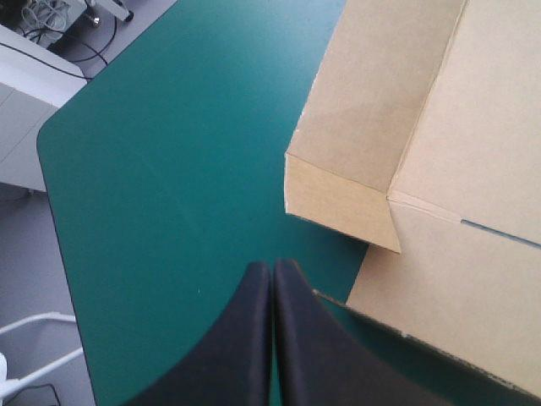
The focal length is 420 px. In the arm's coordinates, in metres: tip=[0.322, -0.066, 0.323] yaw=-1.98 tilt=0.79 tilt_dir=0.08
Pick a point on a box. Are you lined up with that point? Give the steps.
Box: at (414, 152)
Spot straight below the gripper: (406, 305)
Error right in the picture ≈ 0.024 m
Error up in the picture ≈ 0.126 m
Picture right, in the arm's axes = (cos(yaw), sin(yaw)) = (cos(-1.98), sin(-1.98)) = (-0.398, -0.917)
Picture up, in the arm's axes = (-sin(yaw), cos(yaw)) = (0.917, -0.398)
Move = error right × picture right + error up × picture up = 0.024 × (-0.398, -0.917) + 0.126 × (0.917, -0.398) = (0.106, -0.072) m
New position = tip + move = (0.322, -0.066) + (0.106, -0.072) = (0.428, -0.138) m
Length of the move = √(0.106² + (-0.072)²) = 0.128 m
Lined up (within 0.02 m)? 0.128 ≥ 0.02, so no
